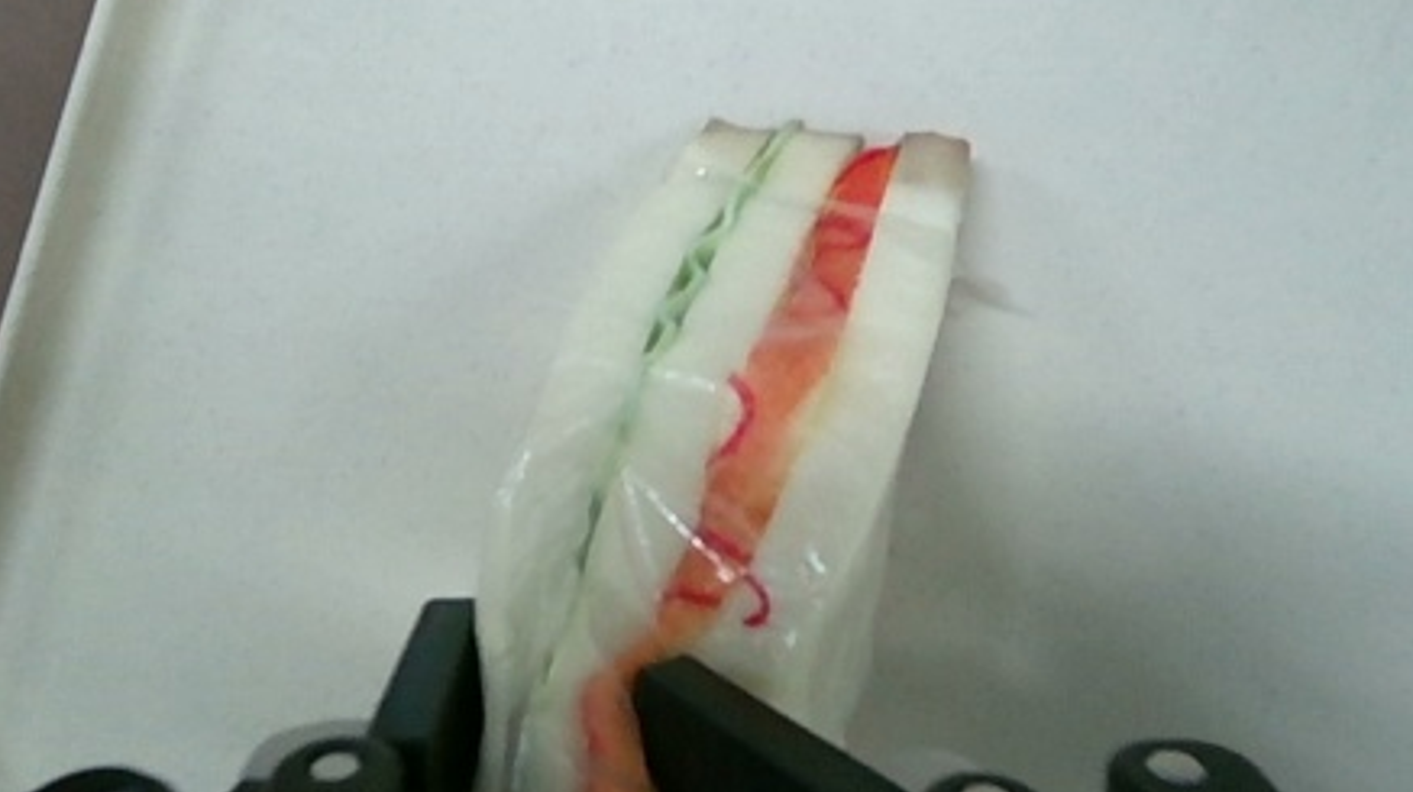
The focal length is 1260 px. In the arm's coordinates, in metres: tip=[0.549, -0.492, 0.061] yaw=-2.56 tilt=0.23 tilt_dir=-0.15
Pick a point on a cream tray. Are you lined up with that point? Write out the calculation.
Cream tray: pixel (1317, 117)
Where the gripper would land: (581, 667)
Gap right in the picture ≈ 0.108 m
Gap up in the picture ≈ 0.074 m
Picture right, in the arm's axes = (cos(yaw), sin(yaw)) = (cos(-2.56), sin(-2.56)) = (-0.836, -0.549)
Picture up, in the arm's axes = (-sin(yaw), cos(yaw)) = (0.549, -0.836)
Move = gap right × picture right + gap up × picture up = 0.108 × (-0.836, -0.549) + 0.074 × (0.549, -0.836) = (-0.050, -0.121) m
New position = tip + move = (0.549, -0.492) + (-0.050, -0.121) = (0.499, -0.613) m
Length of the move = √((-0.050)² + (-0.121)²) = 0.131 m
Lined up (within 0.02 m)? 0.131 ≥ 0.02, so no
